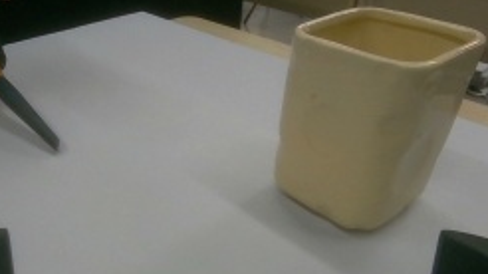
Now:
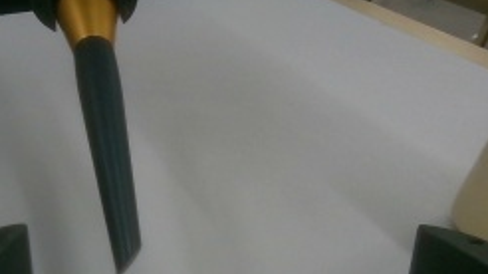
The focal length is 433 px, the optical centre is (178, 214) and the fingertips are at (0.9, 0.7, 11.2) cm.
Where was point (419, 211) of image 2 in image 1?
[255, 181]
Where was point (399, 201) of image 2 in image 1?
[240, 176]
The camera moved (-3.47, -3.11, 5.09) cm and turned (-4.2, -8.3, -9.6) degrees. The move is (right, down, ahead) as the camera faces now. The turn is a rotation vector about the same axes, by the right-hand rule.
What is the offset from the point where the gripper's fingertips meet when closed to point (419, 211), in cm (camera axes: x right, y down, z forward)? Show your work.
Same point in image 1: (255, 181)
Lens distortion: small
Without the rotation = (255, 181) rotated by (4.2, 8.3, 9.6) degrees = (330, 166)
Shift in x = 330 - 419 = -89 px
Pixels from centre = 330 - 178 = 152 px
Depth = (focal length · move right - pixels from centre · move ahead) / shift = (433 · (-3.47) - 152 · 5.09) / (-89) = (-1502.51 - 773.68) / (-89) = -2276.19 / (-89) = 25.6 cm
Right of the camera = (x - centre x) · depth / focal length = (419 - 178) · 25.6 / 433 = 14.2 cm
Down from the camera = (y - centre y) · depth / focal length = (211 - 214) · 25.6 / 433 = -0.2 cm
From the fingertips = (right, down, depth) - fingertips = (14.2, -0.2, 25.6) - (0.9, 0.7, 11.2) = (13.3, -0.9, 14.4) cm
Would the fingertips close on that exact spot? no
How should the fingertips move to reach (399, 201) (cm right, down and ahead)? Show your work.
Same point in image 1: (240, 176)
Lens distortion: small
Without the rotation = (240, 176) rotated by (4.2, 8.3, 9.6) degrees = (315, 159)
Shift in x = 315 - 399 = -84 px
Pixels from centre = 315 - 178 = 137 px
Depth = (focal length · move right - pixels from centre · move ahead) / shift = (433 · (-3.47) - 137 · 5.09) / (-84) = (-1502.51 - 697.33) / (-84) = -2199.84 / (-84) = 26.2 cm
Right of the camera = (x - centre x) · depth / focal length = (399 - 178) · 26.2 / 433 = 13.4 cm
Down from the camera = (y - centre y) · depth / focal length = (201 - 214) · 26.2 / 433 = -0.8 cm
From the fingertips = (right, down, depth) - fingertips = (13.4, -0.8, 26.2) - (0.9, 0.7, 11.2) = (12.5, -1.5, 15.0) cm
Would the fingertips close on that exact spot? no
